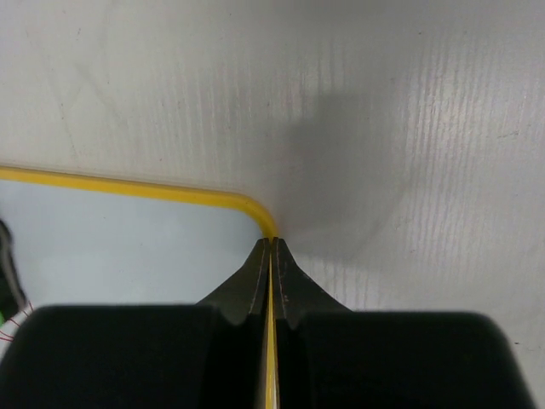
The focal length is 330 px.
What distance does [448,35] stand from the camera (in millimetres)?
107

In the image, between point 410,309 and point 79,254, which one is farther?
point 79,254

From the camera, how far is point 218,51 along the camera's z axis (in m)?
0.127

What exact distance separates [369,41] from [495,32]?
38 millimetres

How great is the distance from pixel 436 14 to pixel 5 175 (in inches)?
8.54

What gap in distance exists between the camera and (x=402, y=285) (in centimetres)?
14.5

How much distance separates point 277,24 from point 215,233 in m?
0.093

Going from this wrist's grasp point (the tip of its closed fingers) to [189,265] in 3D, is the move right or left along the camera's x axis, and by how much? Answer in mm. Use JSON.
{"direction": "left", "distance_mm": 42}

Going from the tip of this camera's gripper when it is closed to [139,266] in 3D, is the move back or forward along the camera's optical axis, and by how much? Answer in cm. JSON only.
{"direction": "forward", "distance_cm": 3.0}

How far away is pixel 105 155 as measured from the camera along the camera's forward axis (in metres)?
0.158

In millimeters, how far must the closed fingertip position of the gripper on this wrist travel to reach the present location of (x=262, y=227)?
10

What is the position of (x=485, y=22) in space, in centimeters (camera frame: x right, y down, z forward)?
(6.7, -5.9, 10.4)

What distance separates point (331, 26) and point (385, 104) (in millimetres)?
33

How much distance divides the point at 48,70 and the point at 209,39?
81 mm

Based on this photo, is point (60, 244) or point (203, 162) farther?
point (60, 244)

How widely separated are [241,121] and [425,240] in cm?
8.9

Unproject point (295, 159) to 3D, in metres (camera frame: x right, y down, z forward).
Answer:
(0.009, -0.020, 0.136)

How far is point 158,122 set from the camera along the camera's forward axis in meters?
0.144

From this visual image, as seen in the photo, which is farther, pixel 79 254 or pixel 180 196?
pixel 79 254

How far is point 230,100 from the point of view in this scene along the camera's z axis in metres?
0.133

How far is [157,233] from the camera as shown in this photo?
0.168 metres

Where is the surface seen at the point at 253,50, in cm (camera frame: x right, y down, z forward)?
(-0.8, -5.9, 12.4)

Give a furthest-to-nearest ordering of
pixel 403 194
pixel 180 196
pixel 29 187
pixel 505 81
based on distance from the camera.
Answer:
pixel 29 187
pixel 180 196
pixel 403 194
pixel 505 81

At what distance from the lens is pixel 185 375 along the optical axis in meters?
0.030

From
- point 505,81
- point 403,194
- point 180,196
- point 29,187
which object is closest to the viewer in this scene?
point 505,81

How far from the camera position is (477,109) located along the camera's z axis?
11.3 cm

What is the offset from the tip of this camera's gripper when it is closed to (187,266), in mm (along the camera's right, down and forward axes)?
(-43, 12, 22)
